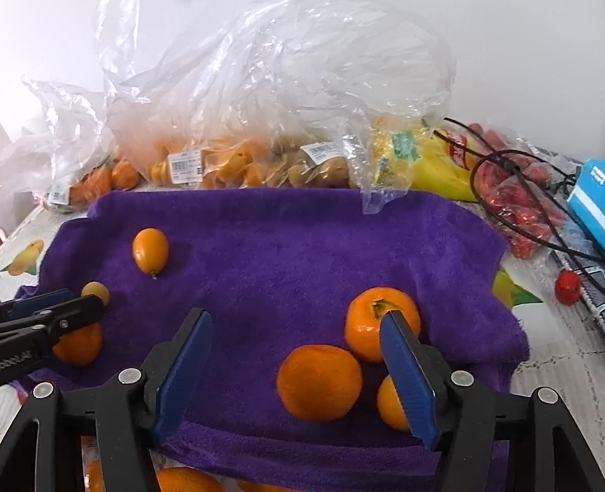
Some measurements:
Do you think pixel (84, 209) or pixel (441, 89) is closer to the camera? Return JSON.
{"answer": "pixel (441, 89)"}
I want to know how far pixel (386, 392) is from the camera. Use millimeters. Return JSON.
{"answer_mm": 140}
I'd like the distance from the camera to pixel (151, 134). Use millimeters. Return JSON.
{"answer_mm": 297}
